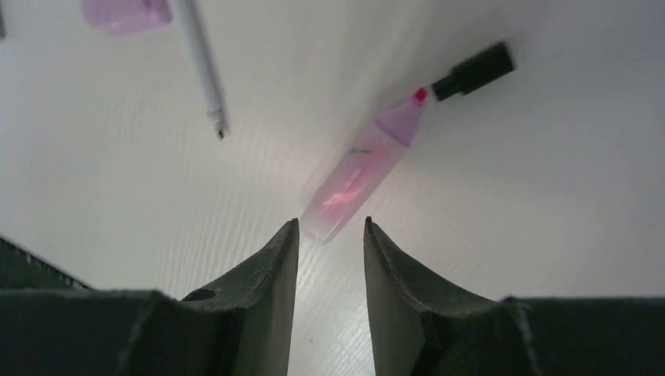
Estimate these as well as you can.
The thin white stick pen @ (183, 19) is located 13.2 cm from the end effector's fingertips.
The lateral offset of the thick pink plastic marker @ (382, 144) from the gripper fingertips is 2.4 cm right.
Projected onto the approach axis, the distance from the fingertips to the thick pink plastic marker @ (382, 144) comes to 3.8 cm.
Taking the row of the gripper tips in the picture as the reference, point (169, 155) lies above it.
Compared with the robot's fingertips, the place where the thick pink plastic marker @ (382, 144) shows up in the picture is higher.
